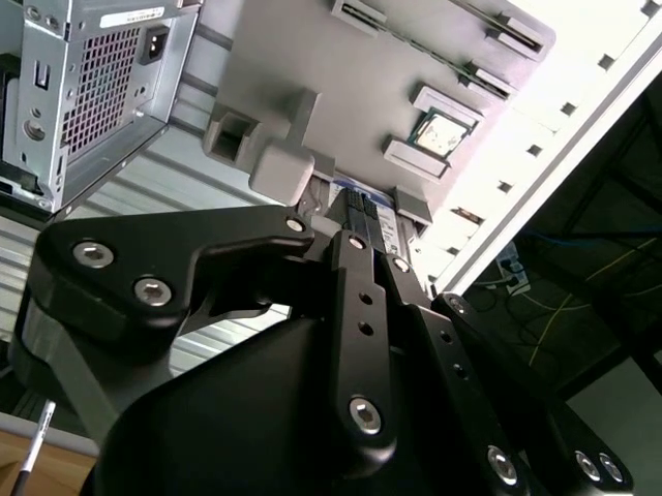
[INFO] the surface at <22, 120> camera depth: 178 millimetres
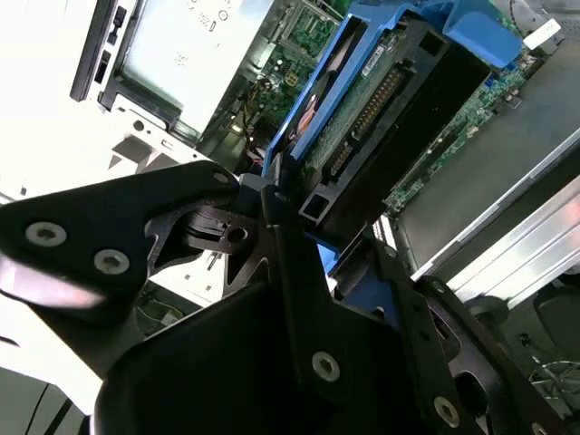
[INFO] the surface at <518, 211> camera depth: 289 millimetres
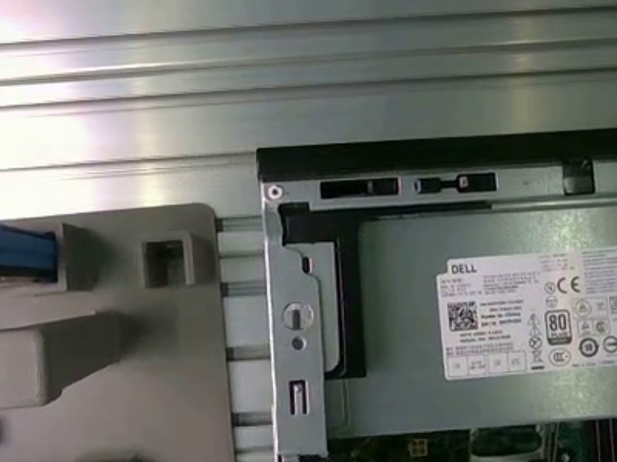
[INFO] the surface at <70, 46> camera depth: 378 millimetres
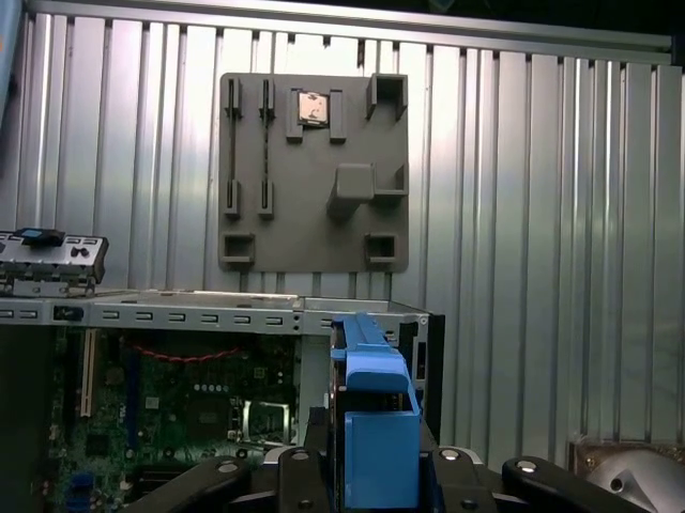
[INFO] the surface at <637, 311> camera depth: 498 millimetres
